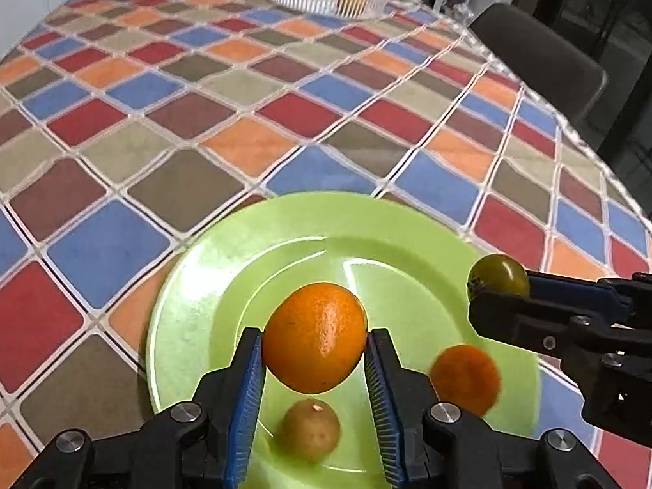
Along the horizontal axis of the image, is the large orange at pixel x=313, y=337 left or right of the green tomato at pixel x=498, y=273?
Left.

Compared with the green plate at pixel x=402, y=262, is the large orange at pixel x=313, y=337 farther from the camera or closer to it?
Closer.

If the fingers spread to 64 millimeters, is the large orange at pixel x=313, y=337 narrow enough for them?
Yes.

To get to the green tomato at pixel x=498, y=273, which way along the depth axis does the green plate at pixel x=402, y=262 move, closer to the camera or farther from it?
Closer.

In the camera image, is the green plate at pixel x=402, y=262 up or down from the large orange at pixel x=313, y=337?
Up.

